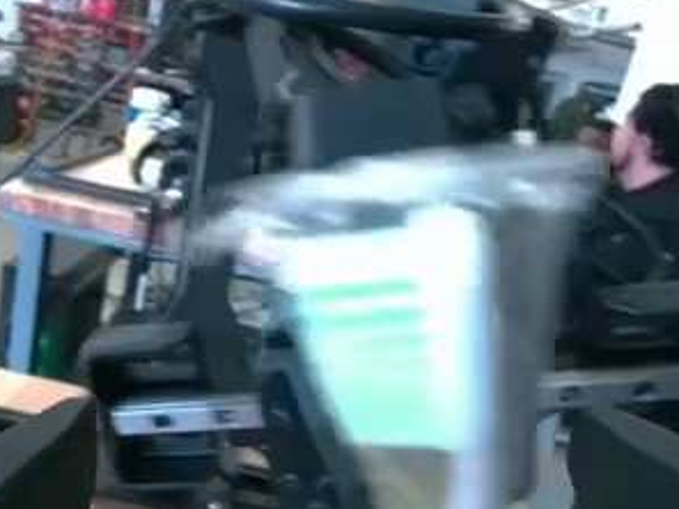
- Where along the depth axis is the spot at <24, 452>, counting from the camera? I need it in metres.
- approx. 0.082 m
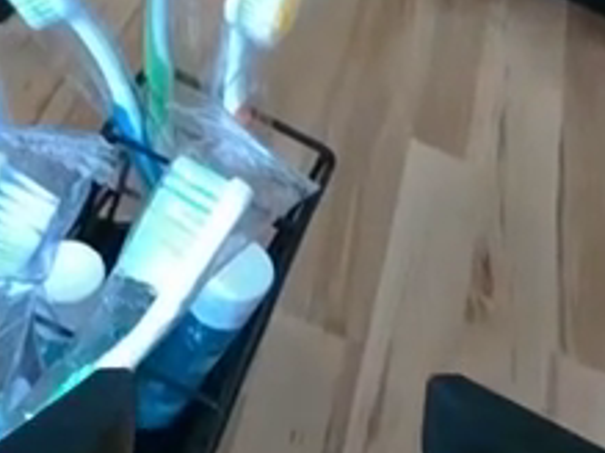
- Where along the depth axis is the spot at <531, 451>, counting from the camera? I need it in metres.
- approx. 0.084 m
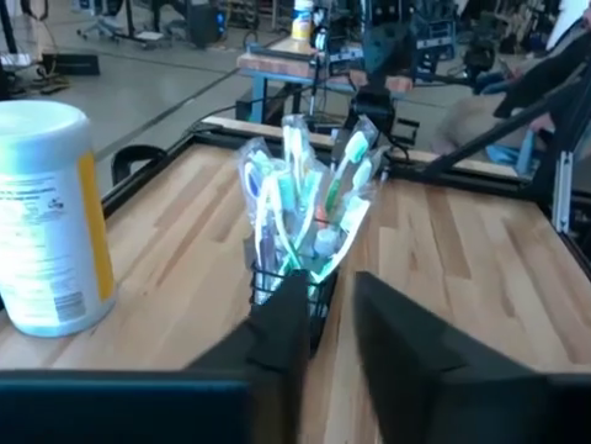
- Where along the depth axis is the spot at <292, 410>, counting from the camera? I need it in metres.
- approx. 0.070 m
